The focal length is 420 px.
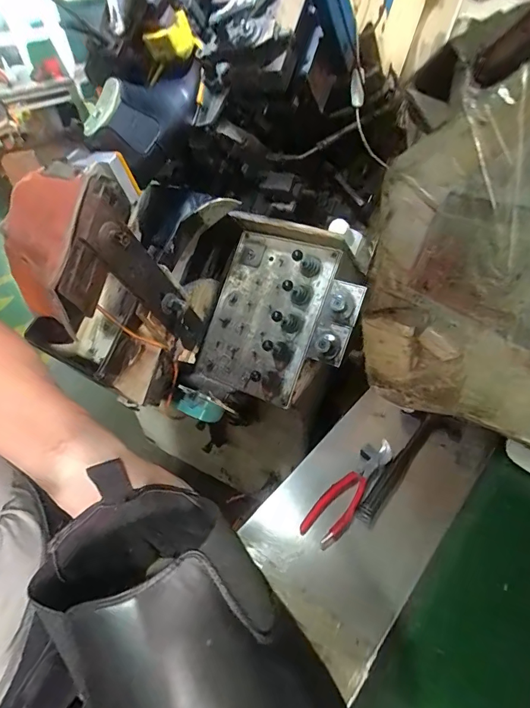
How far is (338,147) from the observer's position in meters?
1.049

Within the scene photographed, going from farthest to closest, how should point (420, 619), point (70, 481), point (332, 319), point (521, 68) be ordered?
point (332, 319), point (420, 619), point (70, 481), point (521, 68)

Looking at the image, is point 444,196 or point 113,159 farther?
point 113,159

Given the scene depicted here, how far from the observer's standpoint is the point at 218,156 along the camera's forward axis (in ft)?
2.952

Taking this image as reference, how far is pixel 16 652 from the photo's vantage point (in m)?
0.322

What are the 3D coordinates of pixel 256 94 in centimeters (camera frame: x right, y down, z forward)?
(-1.5, -45.8, 73.3)

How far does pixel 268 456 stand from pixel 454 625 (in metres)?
0.668

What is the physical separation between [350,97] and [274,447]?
0.823m

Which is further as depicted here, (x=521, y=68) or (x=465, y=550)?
(x=465, y=550)

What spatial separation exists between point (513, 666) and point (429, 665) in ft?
0.307

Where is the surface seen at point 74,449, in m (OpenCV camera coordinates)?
(-0.147, 0.074, 0.321)

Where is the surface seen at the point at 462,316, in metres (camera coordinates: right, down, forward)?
(0.108, -0.020, 0.226)

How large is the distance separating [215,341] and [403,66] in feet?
2.768

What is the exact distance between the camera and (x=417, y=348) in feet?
0.818

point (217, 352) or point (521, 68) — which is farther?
point (217, 352)

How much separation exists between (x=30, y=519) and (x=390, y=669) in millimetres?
432

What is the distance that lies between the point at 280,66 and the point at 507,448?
691mm

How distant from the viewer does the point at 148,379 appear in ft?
2.987

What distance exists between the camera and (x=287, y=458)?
1117mm

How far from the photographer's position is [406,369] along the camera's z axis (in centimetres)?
26.4

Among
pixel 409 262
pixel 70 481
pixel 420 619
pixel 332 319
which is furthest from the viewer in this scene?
pixel 332 319

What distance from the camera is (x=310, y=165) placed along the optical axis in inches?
32.98

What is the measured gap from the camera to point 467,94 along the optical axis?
167 mm
